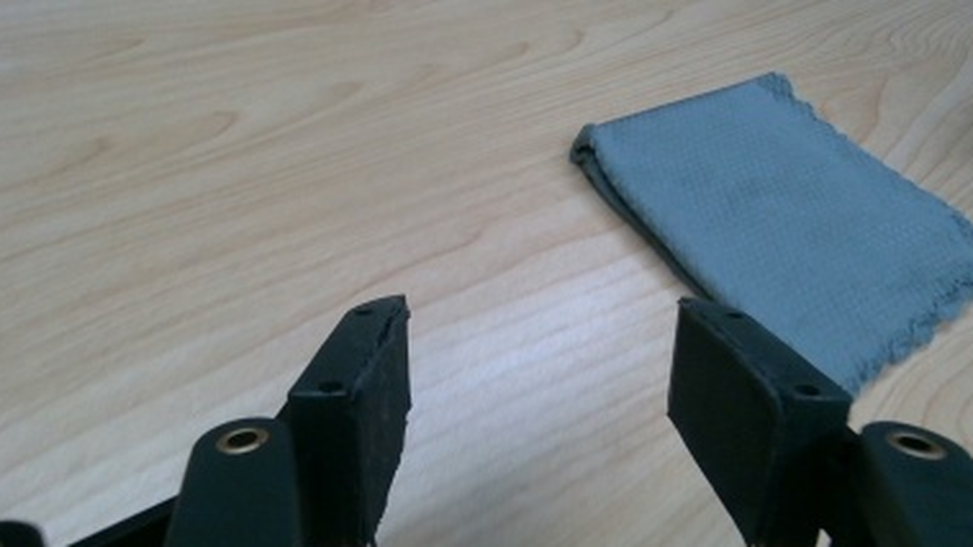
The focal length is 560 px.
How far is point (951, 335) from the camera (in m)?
0.178
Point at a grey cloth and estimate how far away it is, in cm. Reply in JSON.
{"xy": [792, 227], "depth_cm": 19.9}
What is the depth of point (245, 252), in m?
0.167
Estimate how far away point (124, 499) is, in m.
0.122
